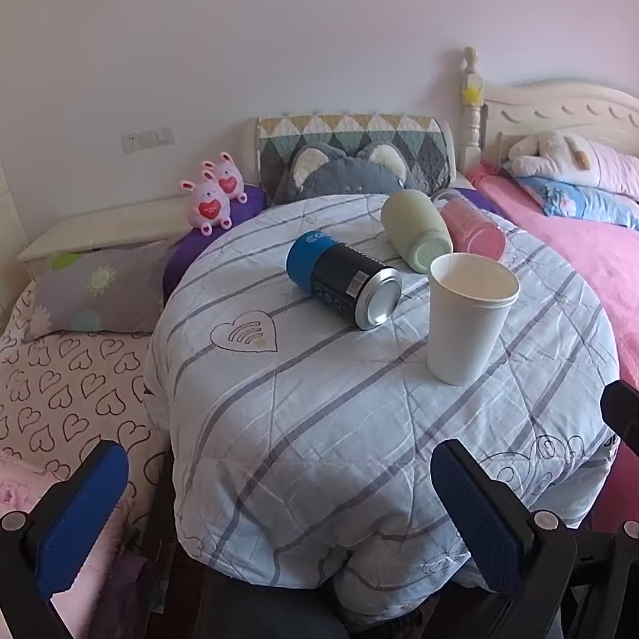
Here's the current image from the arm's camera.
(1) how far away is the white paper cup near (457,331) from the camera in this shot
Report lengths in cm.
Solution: 24.6 centimeters
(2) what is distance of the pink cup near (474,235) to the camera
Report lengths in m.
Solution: 0.383 meters
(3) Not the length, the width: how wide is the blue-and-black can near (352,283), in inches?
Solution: 2.4 inches
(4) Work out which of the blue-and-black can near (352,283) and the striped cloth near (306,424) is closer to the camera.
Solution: The striped cloth
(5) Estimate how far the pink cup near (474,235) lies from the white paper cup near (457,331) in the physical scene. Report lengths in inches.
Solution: 8.3 inches
